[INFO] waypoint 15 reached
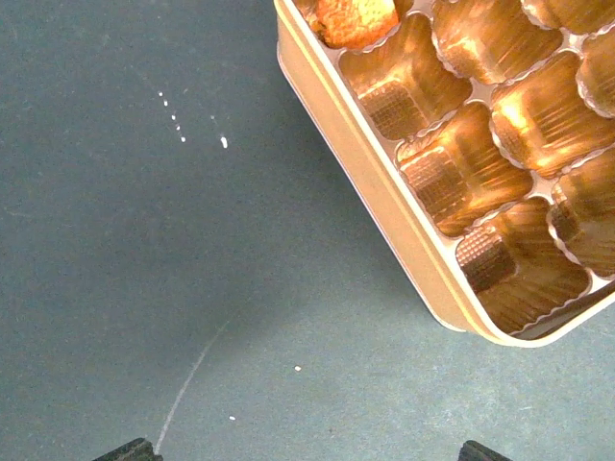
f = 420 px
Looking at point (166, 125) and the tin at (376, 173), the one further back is point (166, 125).
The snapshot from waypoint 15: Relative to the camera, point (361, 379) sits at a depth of 0.20 metres.
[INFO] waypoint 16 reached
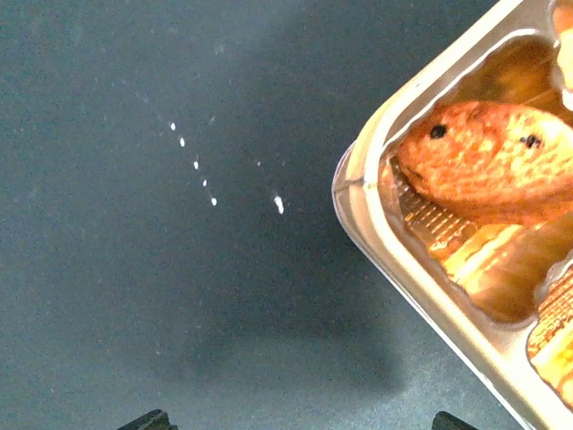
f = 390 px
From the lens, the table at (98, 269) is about 0.13 metres away.
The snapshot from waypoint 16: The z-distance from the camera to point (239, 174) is 0.12 metres.
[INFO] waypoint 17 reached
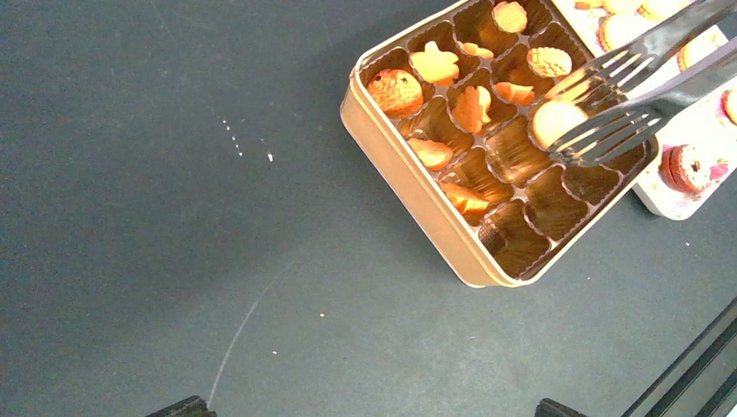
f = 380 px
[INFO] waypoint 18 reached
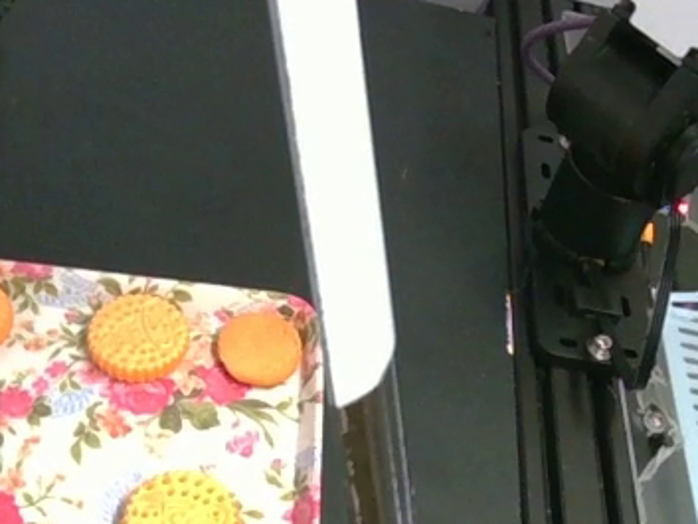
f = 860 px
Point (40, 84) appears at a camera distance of 0.55 metres.
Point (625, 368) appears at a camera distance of 0.45 metres.
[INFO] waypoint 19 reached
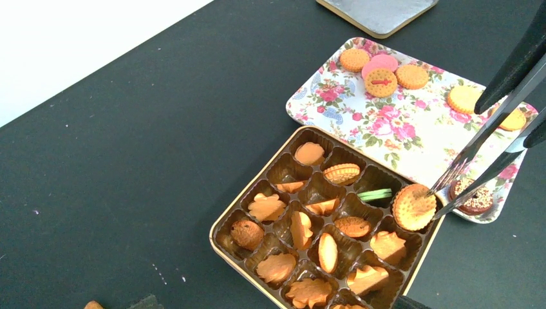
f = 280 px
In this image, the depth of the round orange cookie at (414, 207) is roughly 0.25 metres.
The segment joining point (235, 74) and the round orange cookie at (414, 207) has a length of 0.35 metres.
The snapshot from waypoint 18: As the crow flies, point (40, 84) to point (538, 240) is 0.32 metres.
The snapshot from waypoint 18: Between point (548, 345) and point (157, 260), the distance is 0.21 metres.
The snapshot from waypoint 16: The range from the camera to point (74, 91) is 0.12 metres.
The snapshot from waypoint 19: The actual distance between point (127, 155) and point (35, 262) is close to 0.16 metres.
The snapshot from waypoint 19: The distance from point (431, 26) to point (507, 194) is 0.33 metres.
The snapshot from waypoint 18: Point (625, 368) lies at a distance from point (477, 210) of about 0.14 metres.
